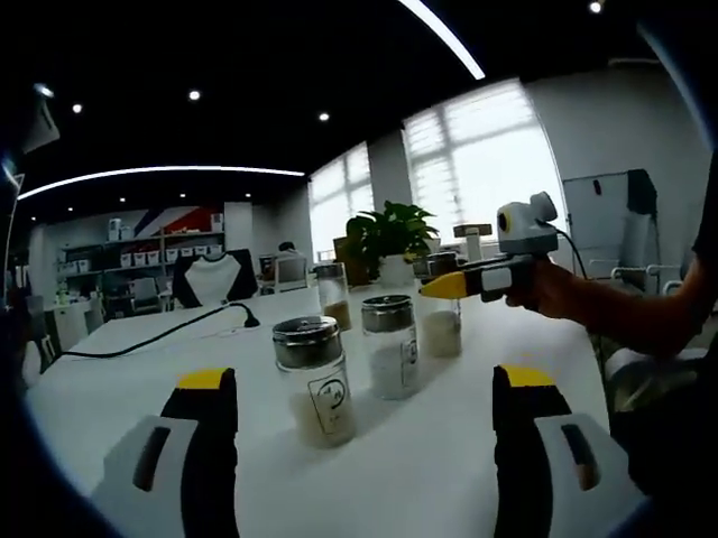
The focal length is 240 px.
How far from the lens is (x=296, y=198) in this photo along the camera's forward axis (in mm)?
4708

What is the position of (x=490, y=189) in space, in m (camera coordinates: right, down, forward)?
(1.265, -0.793, 2.079)

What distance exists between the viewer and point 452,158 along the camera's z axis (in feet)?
7.62

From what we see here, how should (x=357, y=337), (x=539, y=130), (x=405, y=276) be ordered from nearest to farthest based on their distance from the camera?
(x=357, y=337) → (x=405, y=276) → (x=539, y=130)

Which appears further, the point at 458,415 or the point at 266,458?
the point at 458,415

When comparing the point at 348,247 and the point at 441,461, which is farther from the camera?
the point at 348,247

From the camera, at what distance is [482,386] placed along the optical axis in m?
0.17

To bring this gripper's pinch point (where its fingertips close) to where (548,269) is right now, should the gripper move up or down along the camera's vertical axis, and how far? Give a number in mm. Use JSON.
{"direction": "up", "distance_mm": 48}

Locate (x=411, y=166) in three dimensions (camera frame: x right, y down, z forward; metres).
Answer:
(0.551, -1.257, 2.708)

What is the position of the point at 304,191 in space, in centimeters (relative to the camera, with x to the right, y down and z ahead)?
(-124.8, -153.8, 445.5)

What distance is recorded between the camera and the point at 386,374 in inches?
7.11

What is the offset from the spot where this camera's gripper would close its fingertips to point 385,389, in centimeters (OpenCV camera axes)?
(1.8, 5.4, 5.8)

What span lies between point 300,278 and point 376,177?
1690 mm

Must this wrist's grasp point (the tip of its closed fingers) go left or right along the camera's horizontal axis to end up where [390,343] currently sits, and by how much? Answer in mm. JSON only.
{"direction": "right", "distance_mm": 22}

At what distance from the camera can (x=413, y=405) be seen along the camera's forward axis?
169mm

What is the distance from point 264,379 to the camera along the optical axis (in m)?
0.23

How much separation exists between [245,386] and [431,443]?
0.20 metres

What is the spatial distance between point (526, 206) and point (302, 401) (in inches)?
11.18

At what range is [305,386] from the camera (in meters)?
0.12

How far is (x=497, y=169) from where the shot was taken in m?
1.99

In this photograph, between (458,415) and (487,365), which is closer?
(458,415)

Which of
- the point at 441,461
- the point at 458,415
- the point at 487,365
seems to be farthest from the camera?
the point at 487,365

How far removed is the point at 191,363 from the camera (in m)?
0.26

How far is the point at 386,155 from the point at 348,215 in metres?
1.14

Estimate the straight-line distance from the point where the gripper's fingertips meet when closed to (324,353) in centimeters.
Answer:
2.1

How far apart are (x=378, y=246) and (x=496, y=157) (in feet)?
6.34

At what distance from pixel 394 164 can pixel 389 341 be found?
3032 mm
